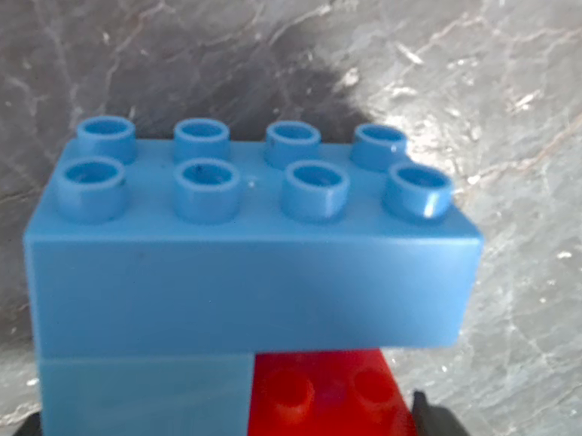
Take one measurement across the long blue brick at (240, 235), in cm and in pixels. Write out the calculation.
Real size ~ 6.1 cm
Edge pixels: (24, 239), (477, 231)
Size in pixels = sqrt((477 - 24)**2 + (239 - 231)**2) = 453 px
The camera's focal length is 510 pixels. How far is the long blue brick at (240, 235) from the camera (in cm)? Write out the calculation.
Distance = focal length * real size / size in pixels = 510 * 6.1 / 453 = 6.9 cm
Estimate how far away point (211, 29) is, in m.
0.089
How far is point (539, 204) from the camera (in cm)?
11.7
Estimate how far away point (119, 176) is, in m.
0.069
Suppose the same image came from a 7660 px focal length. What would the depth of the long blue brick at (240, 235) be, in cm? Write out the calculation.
Distance = focal length * real size / size in pixels = 7660 * 6.1 / 453 = 103.1 cm
